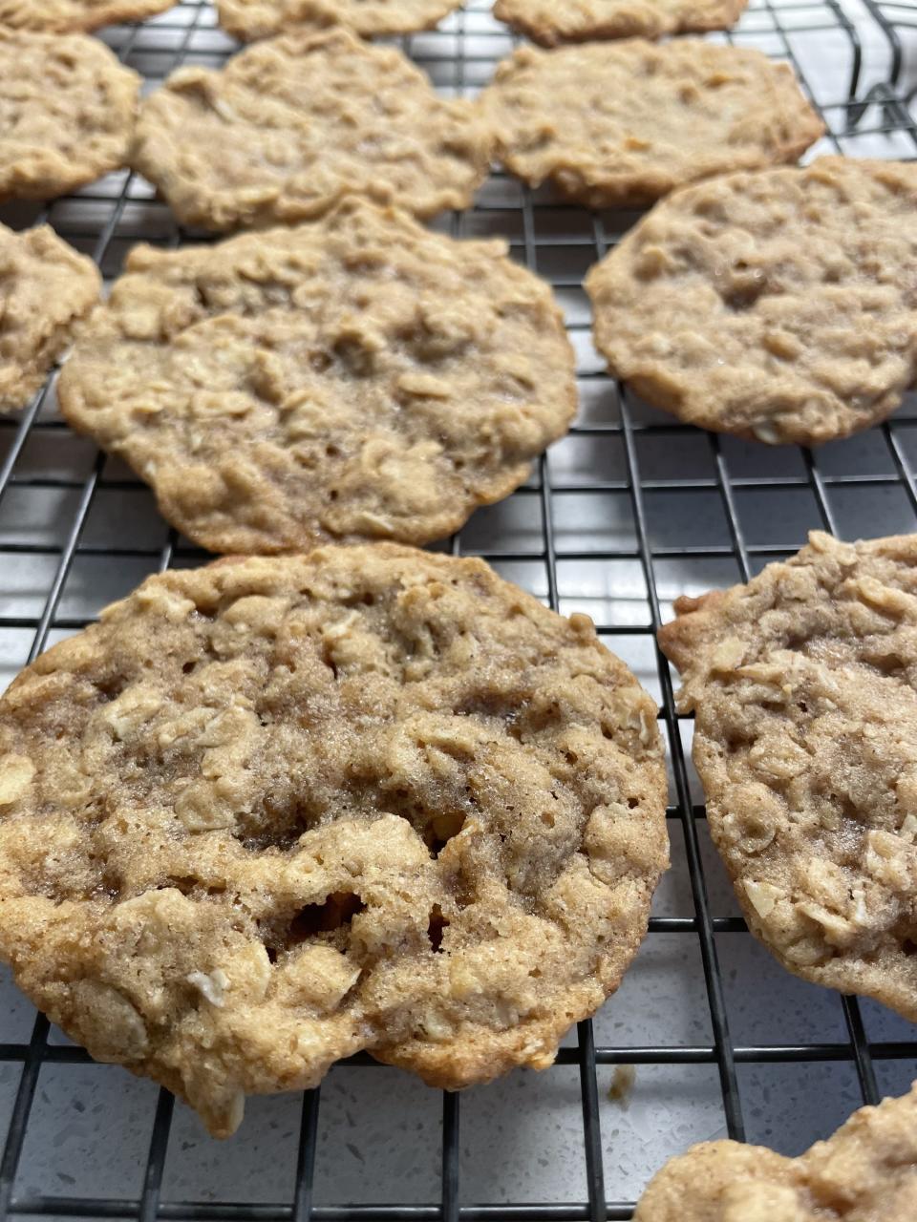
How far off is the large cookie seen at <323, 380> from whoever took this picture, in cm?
Approx. 26.6 centimetres
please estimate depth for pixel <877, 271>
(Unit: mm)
Approx. 279 millimetres
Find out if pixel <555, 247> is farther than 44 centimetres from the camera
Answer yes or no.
No
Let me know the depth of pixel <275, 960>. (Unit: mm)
Approx. 204 millimetres
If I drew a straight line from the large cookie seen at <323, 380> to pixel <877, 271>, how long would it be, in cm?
Approx. 9.6 centimetres
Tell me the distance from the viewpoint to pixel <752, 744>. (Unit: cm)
Approx. 22.6 centimetres
